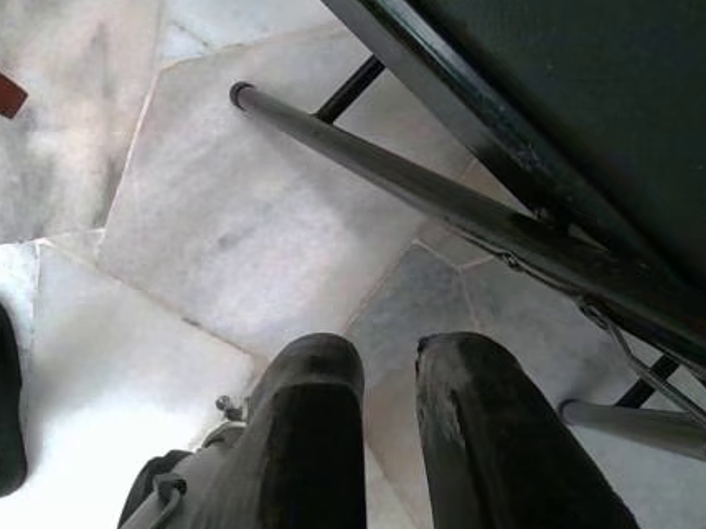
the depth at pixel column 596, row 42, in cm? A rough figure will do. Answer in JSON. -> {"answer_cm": 20}
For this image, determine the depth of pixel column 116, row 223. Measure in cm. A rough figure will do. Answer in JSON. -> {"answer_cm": 64}
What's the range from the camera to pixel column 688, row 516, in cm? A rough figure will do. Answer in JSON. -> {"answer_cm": 65}
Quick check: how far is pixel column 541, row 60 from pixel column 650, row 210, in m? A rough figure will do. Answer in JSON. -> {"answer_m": 0.06}
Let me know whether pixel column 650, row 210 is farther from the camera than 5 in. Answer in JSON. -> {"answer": true}
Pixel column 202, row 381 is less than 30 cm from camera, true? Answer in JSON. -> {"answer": false}
